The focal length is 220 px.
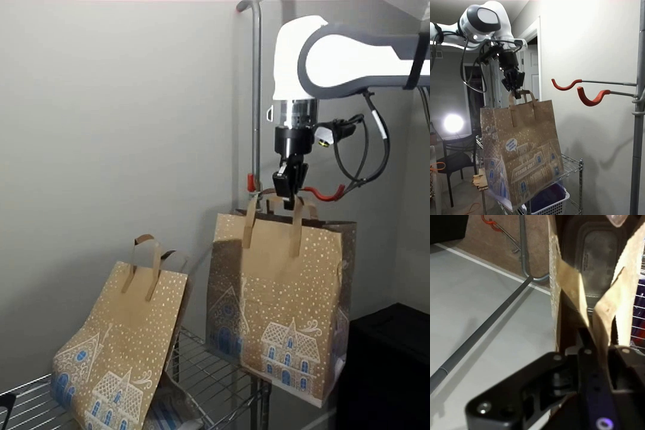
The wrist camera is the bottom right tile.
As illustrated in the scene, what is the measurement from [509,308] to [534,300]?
254 mm

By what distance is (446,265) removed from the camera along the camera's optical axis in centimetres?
145.6

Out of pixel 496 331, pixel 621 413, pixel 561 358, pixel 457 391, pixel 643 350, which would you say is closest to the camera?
pixel 621 413

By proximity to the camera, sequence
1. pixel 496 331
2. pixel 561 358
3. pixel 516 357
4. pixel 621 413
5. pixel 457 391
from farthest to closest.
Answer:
pixel 496 331, pixel 516 357, pixel 457 391, pixel 561 358, pixel 621 413

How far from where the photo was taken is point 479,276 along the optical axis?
1.479m

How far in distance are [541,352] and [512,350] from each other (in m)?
0.142

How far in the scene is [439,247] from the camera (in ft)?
5.463

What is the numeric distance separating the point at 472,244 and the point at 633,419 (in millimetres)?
1795

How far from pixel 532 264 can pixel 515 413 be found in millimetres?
1609

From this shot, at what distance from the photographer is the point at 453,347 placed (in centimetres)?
86.6

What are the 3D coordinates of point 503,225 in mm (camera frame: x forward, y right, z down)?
(1563, -238, -685)

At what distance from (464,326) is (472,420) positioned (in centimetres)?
96.3

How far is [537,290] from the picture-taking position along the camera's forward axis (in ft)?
5.317

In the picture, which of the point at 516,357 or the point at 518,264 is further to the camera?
the point at 518,264

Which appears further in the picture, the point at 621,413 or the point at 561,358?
the point at 561,358

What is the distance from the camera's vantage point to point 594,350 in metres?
0.129

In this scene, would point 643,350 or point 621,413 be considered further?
point 643,350

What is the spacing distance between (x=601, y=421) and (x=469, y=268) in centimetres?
158.8

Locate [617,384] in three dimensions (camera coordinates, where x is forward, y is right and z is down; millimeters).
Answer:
(118, 44, 34)

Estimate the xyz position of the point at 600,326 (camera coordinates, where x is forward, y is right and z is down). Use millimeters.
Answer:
(138, 41, 3)

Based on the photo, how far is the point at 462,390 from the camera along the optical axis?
72.0cm

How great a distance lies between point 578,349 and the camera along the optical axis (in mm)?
132

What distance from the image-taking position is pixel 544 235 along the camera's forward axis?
1.524m
